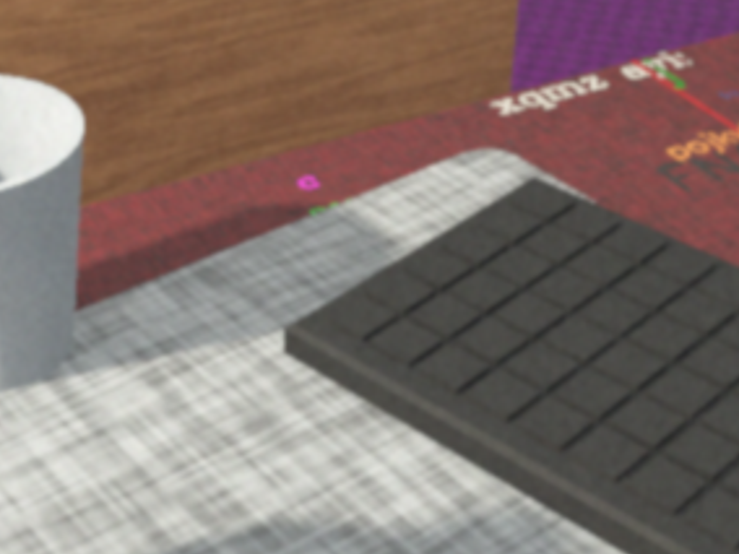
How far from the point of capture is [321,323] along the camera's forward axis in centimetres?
47.9

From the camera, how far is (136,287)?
519 millimetres

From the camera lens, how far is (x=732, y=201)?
575mm

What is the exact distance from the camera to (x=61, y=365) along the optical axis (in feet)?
1.58

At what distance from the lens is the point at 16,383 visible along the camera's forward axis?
0.47m

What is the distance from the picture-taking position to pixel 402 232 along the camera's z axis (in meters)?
0.55
